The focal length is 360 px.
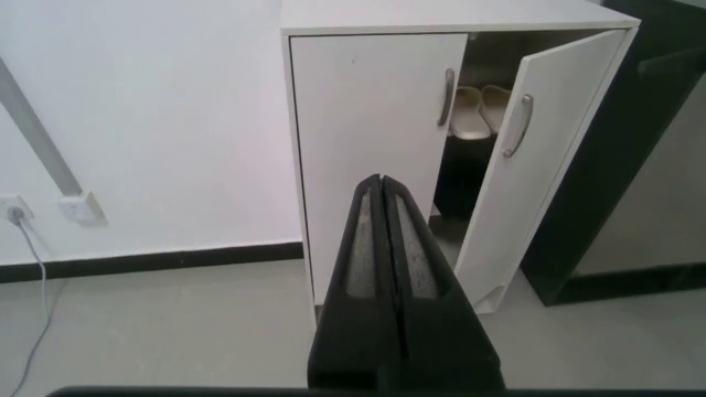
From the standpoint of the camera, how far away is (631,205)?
0.779 meters

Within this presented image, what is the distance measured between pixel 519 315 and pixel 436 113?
72.7 cm

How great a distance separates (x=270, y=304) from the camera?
1.010 m

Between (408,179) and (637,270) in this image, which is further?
(637,270)

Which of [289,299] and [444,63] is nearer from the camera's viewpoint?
[444,63]

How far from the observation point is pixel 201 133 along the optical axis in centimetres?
82.6

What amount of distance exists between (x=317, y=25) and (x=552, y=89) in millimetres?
335

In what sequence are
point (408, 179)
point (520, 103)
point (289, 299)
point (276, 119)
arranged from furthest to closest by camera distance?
point (289, 299), point (276, 119), point (408, 179), point (520, 103)

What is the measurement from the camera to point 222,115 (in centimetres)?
80.5

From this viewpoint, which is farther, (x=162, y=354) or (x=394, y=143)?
(x=162, y=354)

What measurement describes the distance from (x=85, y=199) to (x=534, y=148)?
3.243 ft

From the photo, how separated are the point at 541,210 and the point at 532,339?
428mm

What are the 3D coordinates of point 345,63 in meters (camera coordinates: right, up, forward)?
(-0.007, 0.186, 0.483)

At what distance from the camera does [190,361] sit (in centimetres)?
89.5

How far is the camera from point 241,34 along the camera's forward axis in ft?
2.313

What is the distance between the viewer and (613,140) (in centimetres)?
74.0

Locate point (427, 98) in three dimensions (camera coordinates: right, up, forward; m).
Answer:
(0.114, 0.156, 0.540)

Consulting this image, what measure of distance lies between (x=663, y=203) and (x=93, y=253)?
4.740ft

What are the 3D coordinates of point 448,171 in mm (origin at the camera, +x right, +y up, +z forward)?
(234, 76, 869)

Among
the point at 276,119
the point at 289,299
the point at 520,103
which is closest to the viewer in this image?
the point at 520,103

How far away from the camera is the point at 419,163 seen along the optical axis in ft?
2.034

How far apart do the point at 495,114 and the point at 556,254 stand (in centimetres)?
48.2

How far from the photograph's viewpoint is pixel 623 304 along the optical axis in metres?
1.045
